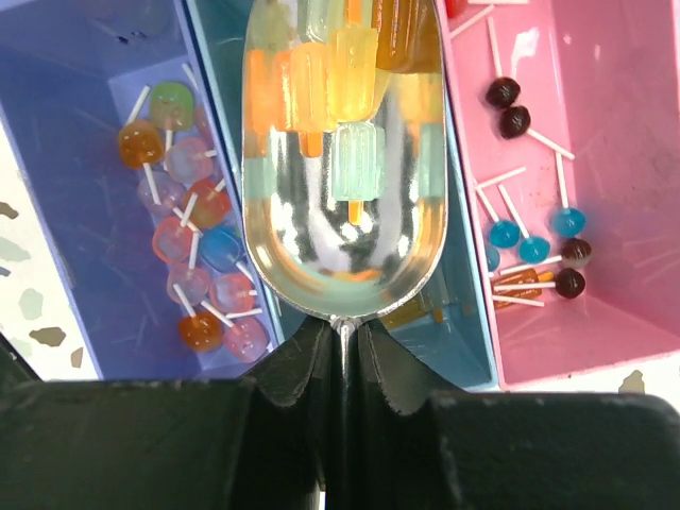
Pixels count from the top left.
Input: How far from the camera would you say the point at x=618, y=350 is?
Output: Approximately 0.166 m.
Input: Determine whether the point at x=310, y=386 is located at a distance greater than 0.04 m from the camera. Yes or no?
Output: Yes
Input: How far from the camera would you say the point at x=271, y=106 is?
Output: About 0.115 m from the camera.
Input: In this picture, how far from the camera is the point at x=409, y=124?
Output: Close to 0.118 m.
